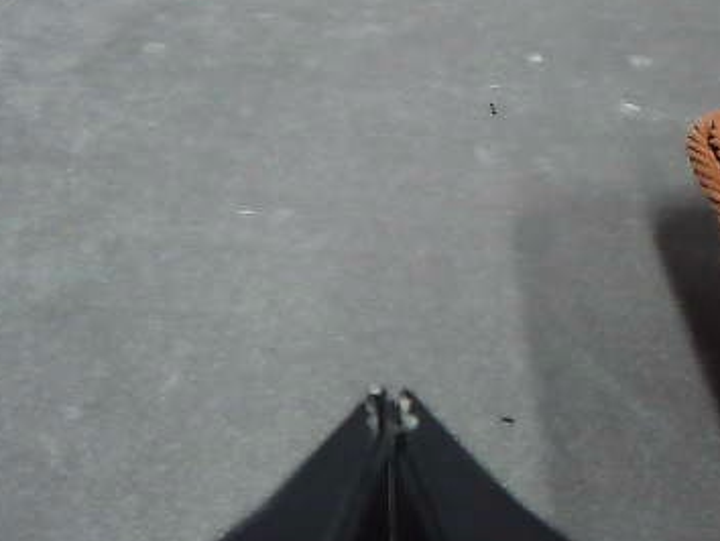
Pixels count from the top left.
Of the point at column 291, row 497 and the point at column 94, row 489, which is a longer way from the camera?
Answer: the point at column 94, row 489
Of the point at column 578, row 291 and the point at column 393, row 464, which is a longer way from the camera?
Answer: the point at column 578, row 291
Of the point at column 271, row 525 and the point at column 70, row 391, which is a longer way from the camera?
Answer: the point at column 70, row 391
